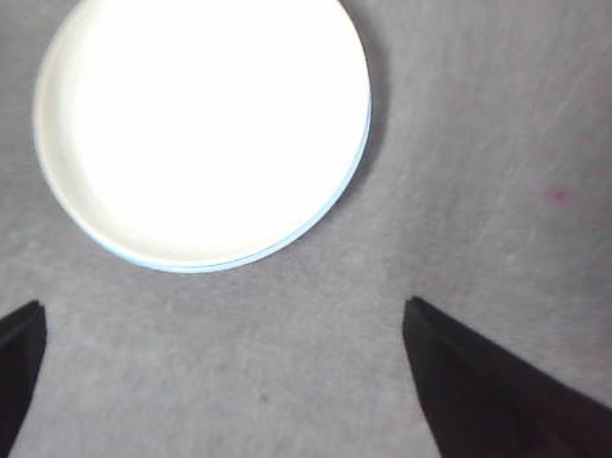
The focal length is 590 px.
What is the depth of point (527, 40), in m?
0.358
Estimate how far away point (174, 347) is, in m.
0.340
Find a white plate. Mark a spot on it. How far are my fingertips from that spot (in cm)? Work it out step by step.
Where the fingertips would meet: pixel (229, 318), depth: about 12.3 cm
White plate: pixel (201, 109), depth: about 38.4 cm
Forward = object depth - fingertip depth = 38.4 - 12.3 = 26.1 cm
Right of the fingertips: about -1.6 cm
Down from the fingertips: about -7.3 cm
Total distance = sqrt(forward^2 + right^2 + down^2) = sqrt(26.1^2 + (-1.6)^2 + (-7.3)^2) = 27.1 cm
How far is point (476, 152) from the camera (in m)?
0.343
